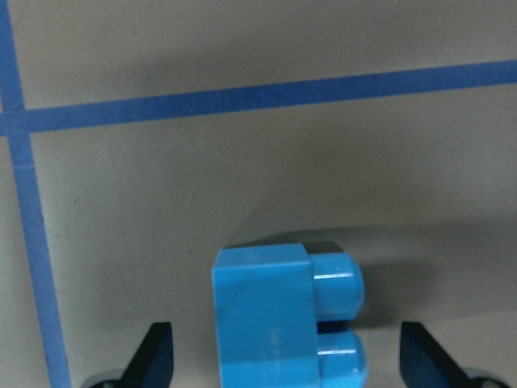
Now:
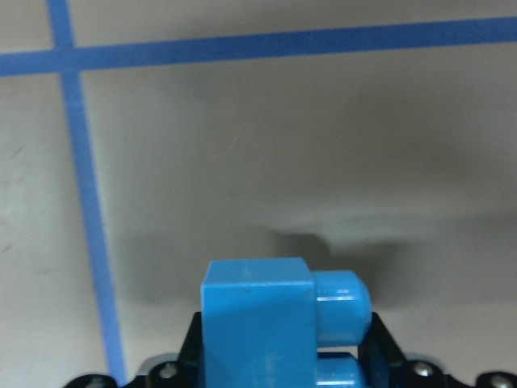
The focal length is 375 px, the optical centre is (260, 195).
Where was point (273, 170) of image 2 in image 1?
[233, 224]
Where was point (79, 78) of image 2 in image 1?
[29, 141]
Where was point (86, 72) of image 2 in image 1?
[36, 134]
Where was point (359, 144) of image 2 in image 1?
[317, 193]
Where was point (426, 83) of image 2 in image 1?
[377, 131]
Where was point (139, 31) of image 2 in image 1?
[90, 92]
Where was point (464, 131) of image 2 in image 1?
[418, 175]
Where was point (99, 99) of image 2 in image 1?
[50, 161]
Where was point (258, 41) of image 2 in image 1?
[211, 98]
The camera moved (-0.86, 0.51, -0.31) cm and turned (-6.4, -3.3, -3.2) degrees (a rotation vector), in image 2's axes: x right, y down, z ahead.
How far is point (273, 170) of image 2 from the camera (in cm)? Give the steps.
In image 1: (233, 224)
Lens distortion: small
Without the rotation = (233, 224) rotated by (6.4, 3.3, 3.2) degrees = (254, 181)
Parallax in x = 254 - 273 = -19 px
Pixels from centre = 254 - 260 = -6 px
Depth = (focal length * move right - pixels from centre * move ahead) / parallax = (375 * (-0.86) - (-6) * (-0.31)) / (-19) = (-322.5 - 1.86) / (-19) = -324.36 / (-19) = 17.1 cm
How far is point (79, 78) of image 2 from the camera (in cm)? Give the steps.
In image 1: (29, 141)
Lens distortion: small
Without the rotation = (29, 141) rotated by (6.4, 3.3, 3.2) degrees = (57, 88)
Parallax in x = 57 - 79 = -22 px
Pixels from centre = 57 - 260 = -203 px
Depth = (focal length * move right - pixels from centre * move ahead) / parallax = (375 * (-0.86) - (-203) * (-0.31)) / (-22) = (-322.5 - 62.93) / (-22) = -385.43 / (-22) = 17.5 cm
